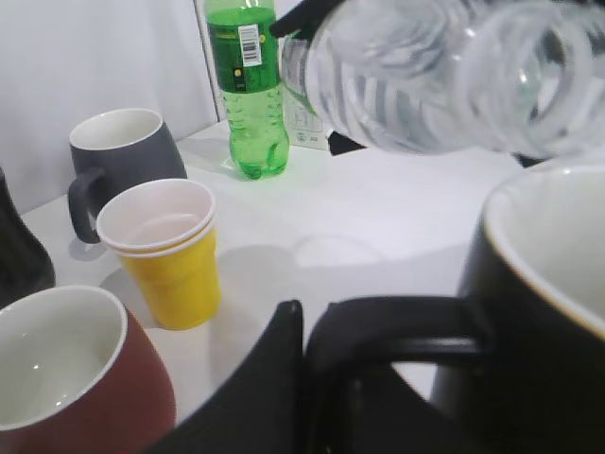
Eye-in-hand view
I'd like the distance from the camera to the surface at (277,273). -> I'd estimate 13.9 inches.
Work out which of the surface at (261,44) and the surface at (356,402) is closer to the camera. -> The surface at (356,402) is nearer.
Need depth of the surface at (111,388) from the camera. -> 7.7 inches.
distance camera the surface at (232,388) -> The surface at (232,388) sits about 3.1 inches away.
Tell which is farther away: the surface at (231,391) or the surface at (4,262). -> I think the surface at (4,262).
